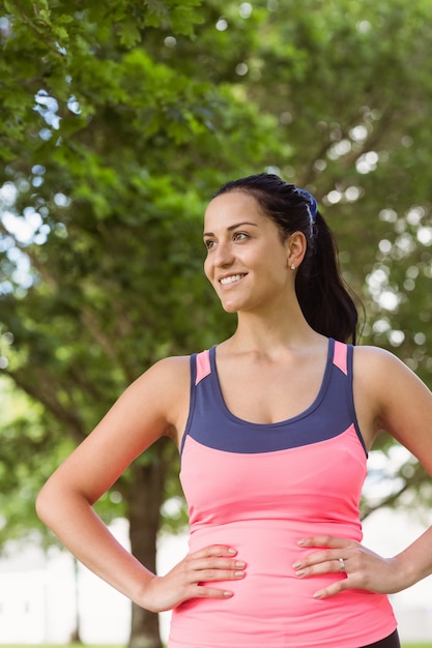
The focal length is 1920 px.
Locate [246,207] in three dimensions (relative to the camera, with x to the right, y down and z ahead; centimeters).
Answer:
(8, -29, 485)

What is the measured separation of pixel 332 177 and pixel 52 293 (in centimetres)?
504

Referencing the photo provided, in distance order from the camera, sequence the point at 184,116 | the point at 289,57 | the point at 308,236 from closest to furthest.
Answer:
the point at 308,236, the point at 184,116, the point at 289,57

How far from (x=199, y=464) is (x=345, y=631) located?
1.64 feet

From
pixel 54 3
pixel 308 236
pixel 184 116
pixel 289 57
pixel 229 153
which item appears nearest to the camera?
pixel 308 236

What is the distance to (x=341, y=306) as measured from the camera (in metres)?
5.57

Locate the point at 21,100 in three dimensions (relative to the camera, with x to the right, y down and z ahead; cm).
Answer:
(-74, -85, 729)

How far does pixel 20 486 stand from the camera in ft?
107

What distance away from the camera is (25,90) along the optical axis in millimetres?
7712

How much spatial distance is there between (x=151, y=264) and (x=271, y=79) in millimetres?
4246

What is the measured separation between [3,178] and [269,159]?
13865 millimetres

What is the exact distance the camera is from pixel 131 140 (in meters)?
19.2

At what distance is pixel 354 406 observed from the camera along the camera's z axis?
4.48 meters

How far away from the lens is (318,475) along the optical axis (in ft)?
13.9

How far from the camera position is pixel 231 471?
424 cm

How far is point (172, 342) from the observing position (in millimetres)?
22668

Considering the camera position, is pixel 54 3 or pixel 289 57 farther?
pixel 289 57

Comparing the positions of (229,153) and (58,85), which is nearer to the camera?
(58,85)

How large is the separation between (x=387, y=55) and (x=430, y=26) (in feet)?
2.95

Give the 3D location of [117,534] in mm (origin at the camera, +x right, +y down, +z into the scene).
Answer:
(-3172, 6795, 62039)

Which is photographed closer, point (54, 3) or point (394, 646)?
point (394, 646)

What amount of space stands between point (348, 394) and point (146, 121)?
453cm

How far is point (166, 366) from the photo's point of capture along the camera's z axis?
4758mm
